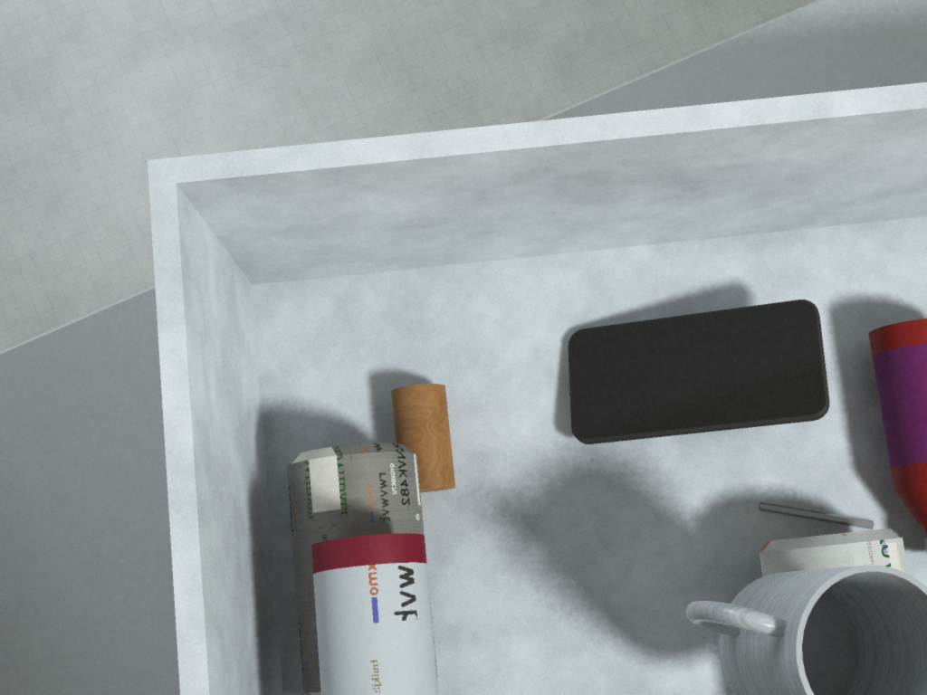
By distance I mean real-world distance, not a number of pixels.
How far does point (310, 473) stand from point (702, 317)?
259mm

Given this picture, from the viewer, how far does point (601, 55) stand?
5.398 feet

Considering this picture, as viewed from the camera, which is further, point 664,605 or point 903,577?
point 664,605

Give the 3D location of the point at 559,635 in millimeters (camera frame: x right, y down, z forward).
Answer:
(59, 177, 784)

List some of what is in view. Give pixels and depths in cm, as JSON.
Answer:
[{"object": "phone", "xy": [698, 373], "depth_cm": 77.3}, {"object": "cylinder", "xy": [425, 433], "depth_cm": 77.3}]

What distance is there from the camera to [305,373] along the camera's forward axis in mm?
814

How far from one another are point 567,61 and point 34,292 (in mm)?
735

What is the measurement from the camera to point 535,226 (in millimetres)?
755

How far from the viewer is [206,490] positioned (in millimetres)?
610

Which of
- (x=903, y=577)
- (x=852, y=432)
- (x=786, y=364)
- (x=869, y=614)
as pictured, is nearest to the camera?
(x=903, y=577)

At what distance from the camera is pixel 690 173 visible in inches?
26.82

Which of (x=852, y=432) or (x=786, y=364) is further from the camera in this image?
(x=852, y=432)

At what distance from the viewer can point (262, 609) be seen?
73.3 cm

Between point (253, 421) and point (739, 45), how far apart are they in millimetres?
406

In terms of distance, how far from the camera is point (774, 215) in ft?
2.58

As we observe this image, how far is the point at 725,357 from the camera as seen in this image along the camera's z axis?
77.0 cm

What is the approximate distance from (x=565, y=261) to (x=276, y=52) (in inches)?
36.85

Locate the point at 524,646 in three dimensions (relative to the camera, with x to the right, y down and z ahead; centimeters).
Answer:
(3.8, 18.4, 78.3)
